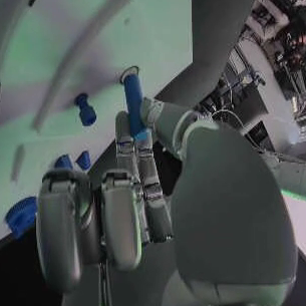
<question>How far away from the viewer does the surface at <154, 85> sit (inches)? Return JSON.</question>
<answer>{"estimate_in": 7.6}</answer>
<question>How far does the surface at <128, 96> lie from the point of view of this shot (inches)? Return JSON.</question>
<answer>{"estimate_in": 5.0}</answer>
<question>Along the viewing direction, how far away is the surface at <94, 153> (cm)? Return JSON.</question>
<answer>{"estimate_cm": 22.8}</answer>
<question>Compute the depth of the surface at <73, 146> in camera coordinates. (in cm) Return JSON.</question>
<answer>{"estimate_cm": 15.6}</answer>
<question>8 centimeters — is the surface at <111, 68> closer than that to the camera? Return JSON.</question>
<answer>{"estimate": false}</answer>
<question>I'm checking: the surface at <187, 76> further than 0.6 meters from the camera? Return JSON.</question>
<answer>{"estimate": false}</answer>
